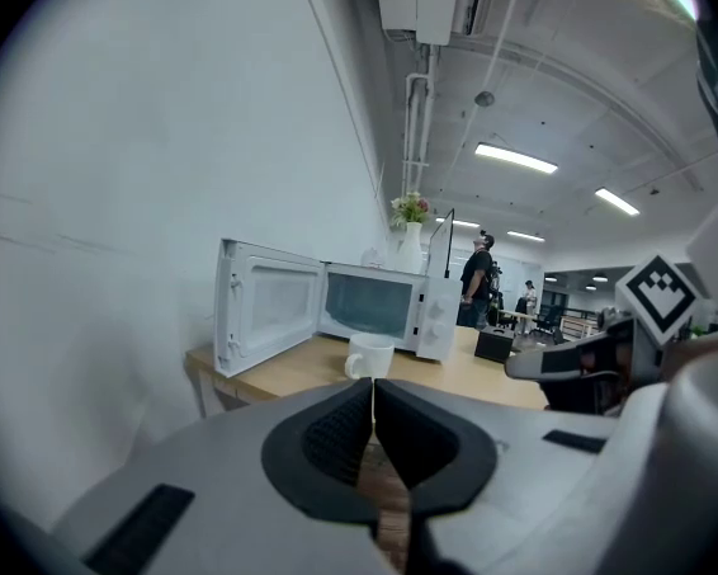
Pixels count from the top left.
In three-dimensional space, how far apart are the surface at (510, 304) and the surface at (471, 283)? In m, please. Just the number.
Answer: 3.814
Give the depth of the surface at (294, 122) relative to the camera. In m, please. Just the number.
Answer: 0.616
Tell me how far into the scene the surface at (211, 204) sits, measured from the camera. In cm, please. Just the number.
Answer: 40.0
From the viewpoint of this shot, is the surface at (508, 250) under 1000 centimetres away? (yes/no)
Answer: yes
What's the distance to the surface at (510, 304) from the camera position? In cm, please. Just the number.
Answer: 453.8
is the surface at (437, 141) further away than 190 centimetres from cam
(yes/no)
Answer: yes
